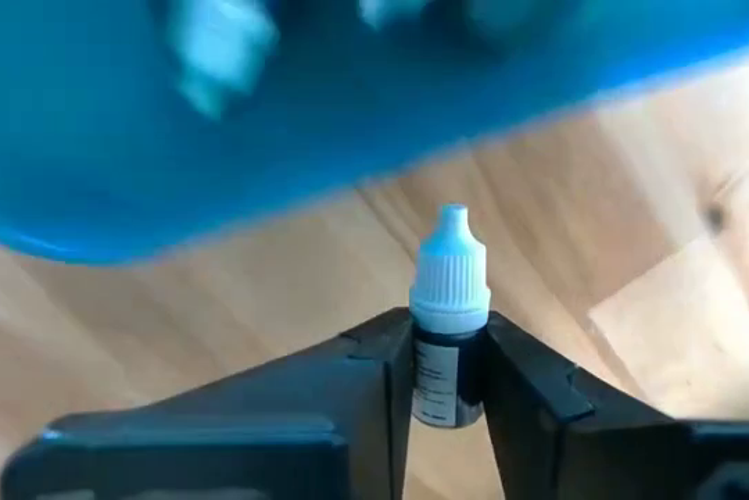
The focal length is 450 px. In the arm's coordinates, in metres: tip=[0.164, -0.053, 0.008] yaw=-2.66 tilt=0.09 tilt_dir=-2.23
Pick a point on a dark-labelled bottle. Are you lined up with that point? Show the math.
Dark-labelled bottle: at (448, 334)
Going straight down, the gripper lands at: (450, 328)
Error right in the image ~ -0.004 m
Error up in the image ~ 0.008 m
Image right, in the arm's axes = (cos(yaw), sin(yaw)) = (cos(-2.66), sin(-2.66)) = (-0.886, -0.463)
Image up, in the arm's axes = (-sin(yaw), cos(yaw)) = (0.463, -0.886)
Move = error right * image right + error up * image up = -0.004 * (-0.886, -0.463) + 0.008 * (0.463, -0.886) = (0.007, -0.005) m
Target = tip + move = (0.164, -0.053) + (0.007, -0.005) = (0.171, -0.058) m
Distance to move = sqrt(0.007**2 + (-0.005)**2) = 0.009 m
Lined up (within 0.02 m)? 0.009 < 0.02, so yes
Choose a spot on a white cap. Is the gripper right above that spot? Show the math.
White cap: at (450, 264)
Going straight down, the gripper lands at: (450, 328)
Error right in the image ~ -0.003 m
Error up in the image ~ 0.022 m
Image right, in the arm's axes = (cos(yaw), sin(yaw)) = (cos(-2.66), sin(-2.66)) = (-0.886, -0.463)
Image up, in the arm's axes = (-sin(yaw), cos(yaw)) = (0.463, -0.886)
Move = error right * image right + error up * image up = -0.003 * (-0.886, -0.463) + 0.022 * (0.463, -0.886) = (0.013, -0.018) m
Target = tip + move = (0.164, -0.053) + (0.013, -0.018) = (0.177, -0.071) m
Distance to move = sqrt(0.013**2 + (-0.018)**2) = 0.022 m
Lined up (within 0.02 m)? 0.022 >= 0.02, so no
